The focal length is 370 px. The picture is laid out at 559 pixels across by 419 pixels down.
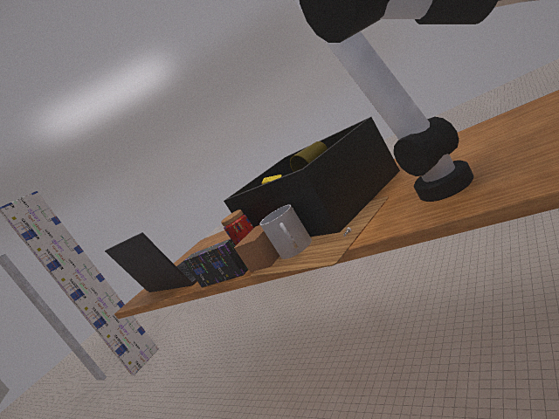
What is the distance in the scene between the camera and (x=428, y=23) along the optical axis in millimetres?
385

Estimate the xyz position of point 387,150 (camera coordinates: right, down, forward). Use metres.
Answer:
(0.292, -0.160, 0.989)

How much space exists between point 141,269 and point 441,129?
1042 mm

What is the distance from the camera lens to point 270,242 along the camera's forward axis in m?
0.92

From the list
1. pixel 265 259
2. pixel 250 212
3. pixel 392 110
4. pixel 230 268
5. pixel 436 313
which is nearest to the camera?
pixel 392 110

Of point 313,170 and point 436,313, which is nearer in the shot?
point 313,170

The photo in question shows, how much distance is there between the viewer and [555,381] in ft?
3.39

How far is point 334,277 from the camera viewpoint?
234.3cm

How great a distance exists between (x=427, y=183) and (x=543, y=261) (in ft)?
3.61

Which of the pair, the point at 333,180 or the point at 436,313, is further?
the point at 436,313

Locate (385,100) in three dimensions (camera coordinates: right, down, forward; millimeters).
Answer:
(204, -209, 701)

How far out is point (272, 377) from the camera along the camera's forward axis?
5.810ft

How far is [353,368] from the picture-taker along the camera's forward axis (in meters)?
1.52

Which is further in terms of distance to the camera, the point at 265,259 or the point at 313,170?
the point at 265,259

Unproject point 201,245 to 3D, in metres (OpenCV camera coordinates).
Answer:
(-0.357, 0.166, 1.671)

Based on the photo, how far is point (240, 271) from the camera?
3.138 ft

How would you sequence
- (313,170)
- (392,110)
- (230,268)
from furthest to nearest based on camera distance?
(230,268)
(313,170)
(392,110)

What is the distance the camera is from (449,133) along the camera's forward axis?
69.2 centimetres

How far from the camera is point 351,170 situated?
0.90 meters

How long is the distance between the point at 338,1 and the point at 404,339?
1.45 metres

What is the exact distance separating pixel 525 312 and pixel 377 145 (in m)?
0.88

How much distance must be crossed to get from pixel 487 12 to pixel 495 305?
4.361 feet

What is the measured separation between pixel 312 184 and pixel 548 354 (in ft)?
3.10
